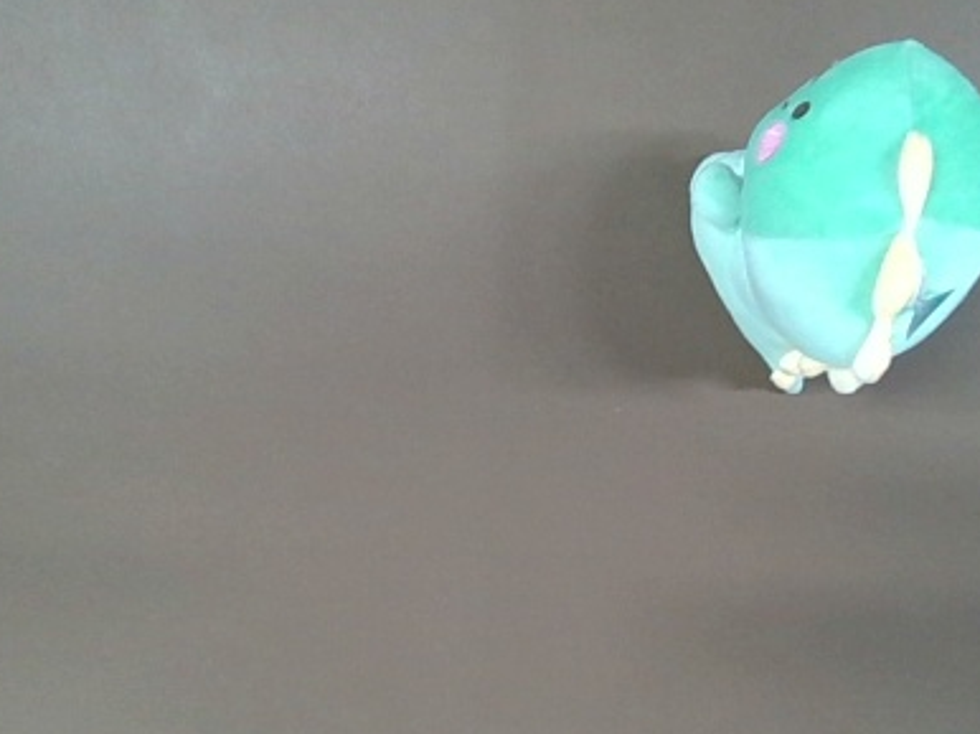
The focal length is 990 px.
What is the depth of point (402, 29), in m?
0.538
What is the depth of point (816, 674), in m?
0.594
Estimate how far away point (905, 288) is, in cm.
36.6
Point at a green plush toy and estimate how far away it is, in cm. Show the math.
Location: (854, 224)
Endpoints: (778, 108), (940, 323)
Size in the image = sqrt((940 - 778)^2 + (323 - 108)^2) = 269 px
True size ≈ 10.7 cm
Distance = focal length * true size / size in the image = 990 * 10.7 / 269 = 39.4 cm
